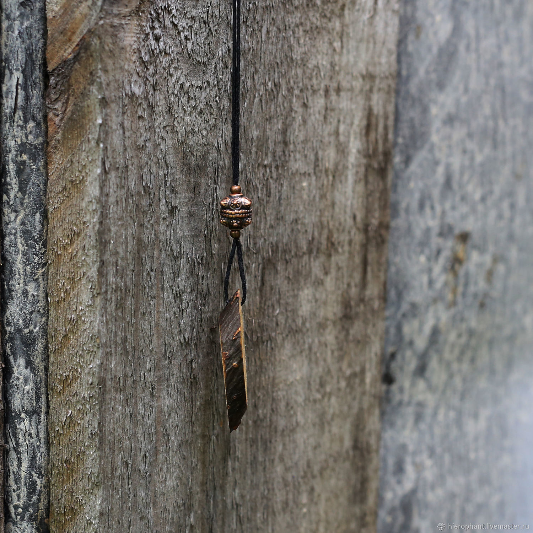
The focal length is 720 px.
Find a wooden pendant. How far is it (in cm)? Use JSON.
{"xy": [233, 360], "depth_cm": 26.5}
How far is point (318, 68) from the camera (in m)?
0.31
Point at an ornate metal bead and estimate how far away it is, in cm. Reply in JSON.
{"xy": [235, 210], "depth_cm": 26.3}
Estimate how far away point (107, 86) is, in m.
0.25
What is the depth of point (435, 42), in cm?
36.1
